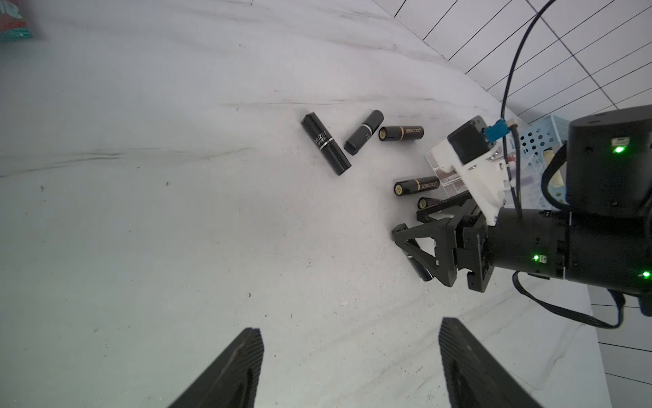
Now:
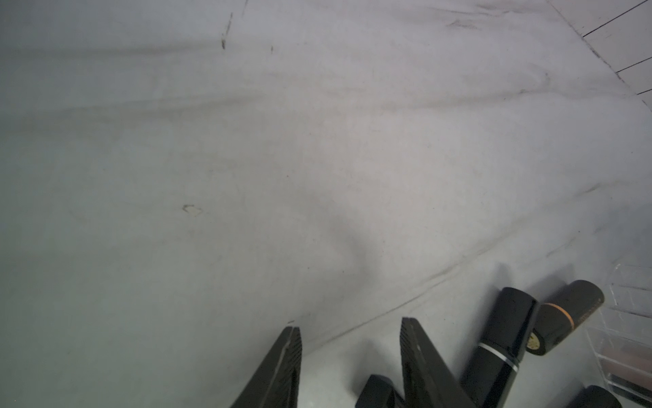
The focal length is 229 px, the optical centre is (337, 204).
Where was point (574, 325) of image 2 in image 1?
[403, 135]
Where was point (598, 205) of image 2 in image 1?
[431, 107]
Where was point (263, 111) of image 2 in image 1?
[264, 25]
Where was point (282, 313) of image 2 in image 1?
[272, 84]
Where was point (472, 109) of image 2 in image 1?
[353, 48]
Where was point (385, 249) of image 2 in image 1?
[313, 81]
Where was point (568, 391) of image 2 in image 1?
[414, 176]
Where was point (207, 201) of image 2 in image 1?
[246, 44]
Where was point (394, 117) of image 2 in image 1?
[316, 41]
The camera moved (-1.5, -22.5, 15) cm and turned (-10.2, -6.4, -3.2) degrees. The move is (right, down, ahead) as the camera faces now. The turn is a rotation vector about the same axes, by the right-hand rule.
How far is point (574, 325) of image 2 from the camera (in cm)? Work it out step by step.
In image 1: (403, 135)
Lens distortion: small, but non-square pixels can throw off triangulation
Depth by eye ~ 14.8 cm
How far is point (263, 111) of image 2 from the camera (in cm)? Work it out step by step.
In image 1: (264, 25)
Lens distortion: small, but non-square pixels can throw off triangulation
Depth by eye ~ 10.3 cm
